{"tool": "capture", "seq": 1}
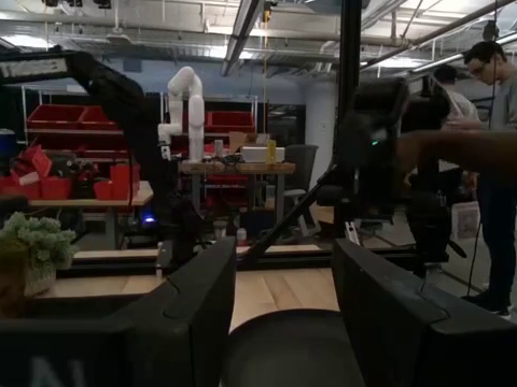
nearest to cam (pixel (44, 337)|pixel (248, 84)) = pixel (44, 337)
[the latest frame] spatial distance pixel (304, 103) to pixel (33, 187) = 411.9 centimeters
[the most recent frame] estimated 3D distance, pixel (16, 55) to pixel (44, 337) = 61.1 centimeters
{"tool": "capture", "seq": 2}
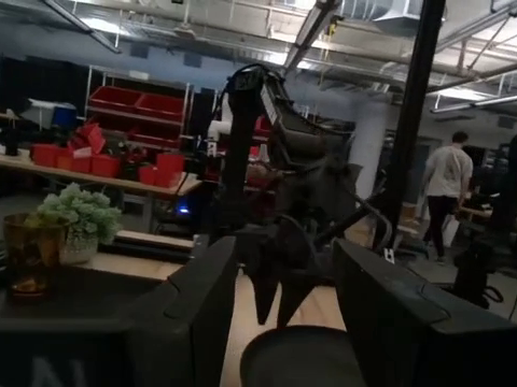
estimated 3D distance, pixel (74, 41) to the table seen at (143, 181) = 406.7 centimeters
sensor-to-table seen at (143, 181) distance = 243.9 centimeters
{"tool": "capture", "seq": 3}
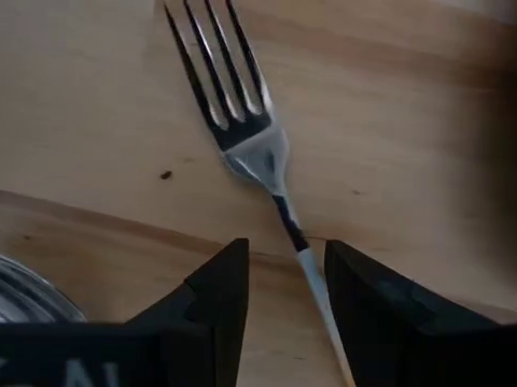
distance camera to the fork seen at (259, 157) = 10.1 centimeters
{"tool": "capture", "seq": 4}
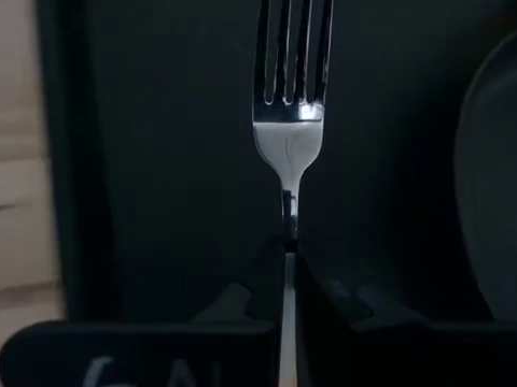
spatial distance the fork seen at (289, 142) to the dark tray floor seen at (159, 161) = 9.2 centimeters
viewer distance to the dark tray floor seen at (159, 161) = 17.4 centimeters
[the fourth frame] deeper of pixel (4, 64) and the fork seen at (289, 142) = pixel (4, 64)
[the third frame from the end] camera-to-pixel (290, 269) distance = 44.4 centimeters
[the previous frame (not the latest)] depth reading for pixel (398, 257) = 11.1 centimeters
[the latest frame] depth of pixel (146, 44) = 18.2 centimeters
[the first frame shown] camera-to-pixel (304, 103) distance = 546.1 centimeters
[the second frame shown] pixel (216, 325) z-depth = 7.4 centimeters
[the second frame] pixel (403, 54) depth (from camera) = 457.1 centimeters
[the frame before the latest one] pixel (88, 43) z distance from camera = 9.9 centimeters
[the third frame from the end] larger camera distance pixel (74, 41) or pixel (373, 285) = pixel (74, 41)
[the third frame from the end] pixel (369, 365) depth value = 8.3 centimeters
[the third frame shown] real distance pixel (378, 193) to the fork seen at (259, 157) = 3.9 centimeters
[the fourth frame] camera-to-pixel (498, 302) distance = 21.1 centimeters
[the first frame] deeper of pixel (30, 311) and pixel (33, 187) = pixel (33, 187)
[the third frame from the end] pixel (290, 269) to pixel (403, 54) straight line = 492.1 centimeters
